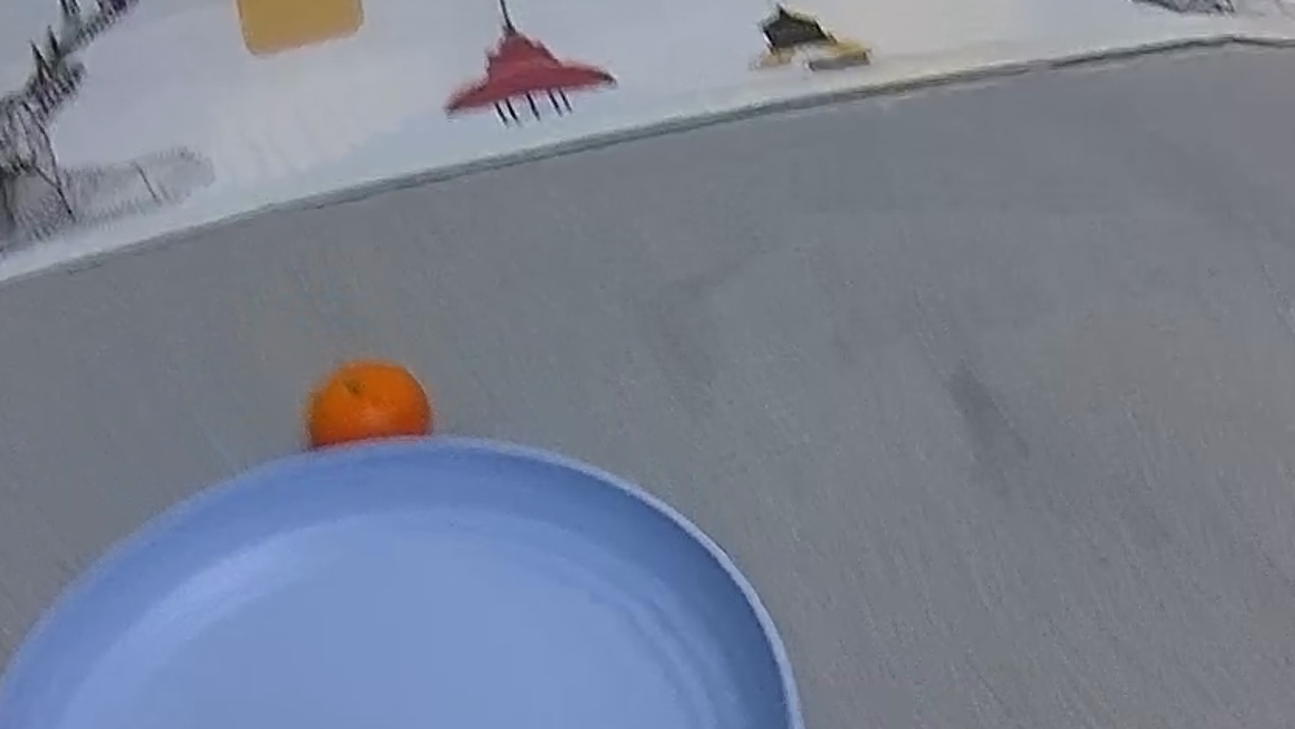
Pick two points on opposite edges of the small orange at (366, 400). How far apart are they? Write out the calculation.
Actual size ≈ 3.6 cm
Endpoints: (309, 407), (426, 393)
Size in the image = √((426 − 309)² + (407 − 393)²) = 118 px
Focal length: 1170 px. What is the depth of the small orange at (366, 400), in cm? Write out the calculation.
Distance = focal length × actual size ÷ size in the image = 1170 × 3.6 ÷ 118 = 35.7 cm
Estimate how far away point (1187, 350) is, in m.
0.34
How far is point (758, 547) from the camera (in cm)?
31.4
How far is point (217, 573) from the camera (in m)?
0.32
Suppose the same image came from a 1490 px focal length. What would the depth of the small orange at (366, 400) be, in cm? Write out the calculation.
Distance = focal length × actual size ÷ size in the image = 1490 × 3.6 ÷ 118 = 45.5 cm
